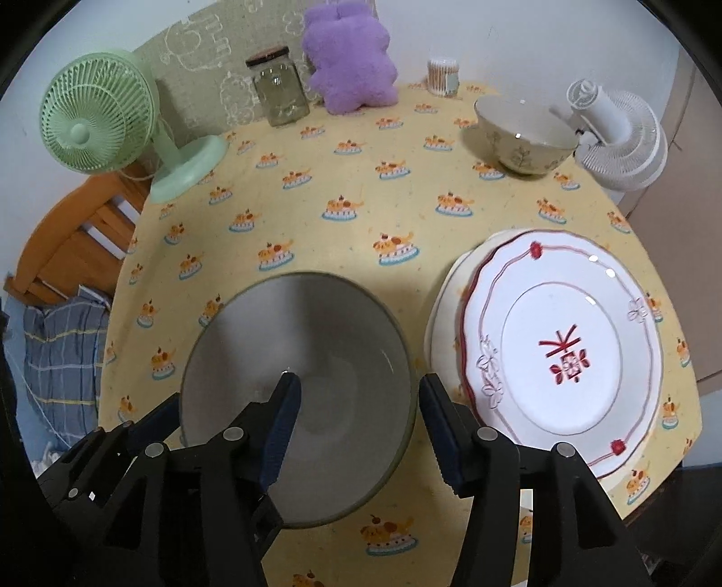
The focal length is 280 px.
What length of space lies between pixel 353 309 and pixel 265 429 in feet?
0.25

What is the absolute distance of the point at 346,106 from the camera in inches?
13.96

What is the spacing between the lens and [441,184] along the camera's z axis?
0.881ft

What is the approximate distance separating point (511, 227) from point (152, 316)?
0.40 metres

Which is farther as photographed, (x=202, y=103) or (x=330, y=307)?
(x=202, y=103)

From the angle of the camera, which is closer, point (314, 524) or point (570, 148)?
point (314, 524)

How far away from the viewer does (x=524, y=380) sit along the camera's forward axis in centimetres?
15.4

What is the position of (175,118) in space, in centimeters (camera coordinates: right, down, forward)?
(-36.3, -37.7, 36.1)

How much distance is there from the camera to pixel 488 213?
24.4cm

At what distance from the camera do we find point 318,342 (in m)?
0.16

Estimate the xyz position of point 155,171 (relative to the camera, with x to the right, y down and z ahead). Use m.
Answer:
(-0.455, -0.309, 0.443)

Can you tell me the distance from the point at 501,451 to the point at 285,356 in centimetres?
13.1

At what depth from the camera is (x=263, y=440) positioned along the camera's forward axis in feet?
0.24

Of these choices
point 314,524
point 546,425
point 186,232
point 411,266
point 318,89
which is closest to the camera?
point 314,524

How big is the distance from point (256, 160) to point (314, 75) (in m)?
0.17

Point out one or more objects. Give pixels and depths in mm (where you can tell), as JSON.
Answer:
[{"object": "white fan", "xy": [618, 136]}, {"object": "cotton swab tub", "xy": [445, 77], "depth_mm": 332}, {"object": "purple plush toy", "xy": [350, 59]}, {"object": "glass jar", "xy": [278, 93]}, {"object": "green desk fan", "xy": [104, 122]}]

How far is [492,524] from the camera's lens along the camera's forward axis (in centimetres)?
4.1

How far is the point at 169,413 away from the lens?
0.13 meters
